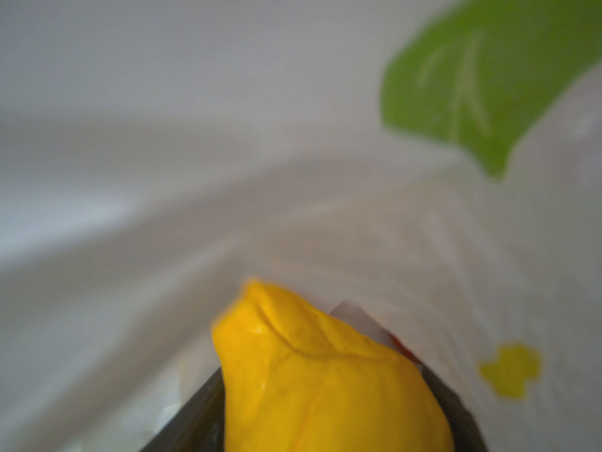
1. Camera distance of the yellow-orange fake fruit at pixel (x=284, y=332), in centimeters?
Its depth is about 6.9 centimeters.
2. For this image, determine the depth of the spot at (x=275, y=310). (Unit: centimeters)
Maybe 7.3 centimeters.
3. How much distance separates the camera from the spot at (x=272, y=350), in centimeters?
Maybe 6.7 centimeters.
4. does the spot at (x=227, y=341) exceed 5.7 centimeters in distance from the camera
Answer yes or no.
Yes
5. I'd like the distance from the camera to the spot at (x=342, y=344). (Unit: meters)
That's 0.069 meters.
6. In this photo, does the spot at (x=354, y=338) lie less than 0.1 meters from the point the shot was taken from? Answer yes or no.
Yes
